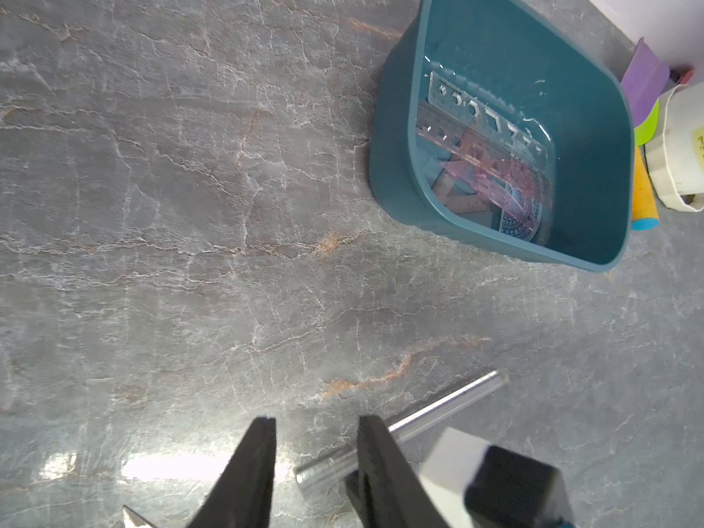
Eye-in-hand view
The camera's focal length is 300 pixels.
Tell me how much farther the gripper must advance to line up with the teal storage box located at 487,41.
226 mm
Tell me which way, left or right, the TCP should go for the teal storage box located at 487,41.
right
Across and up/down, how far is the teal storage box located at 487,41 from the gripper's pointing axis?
141 mm to the right; 128 mm up
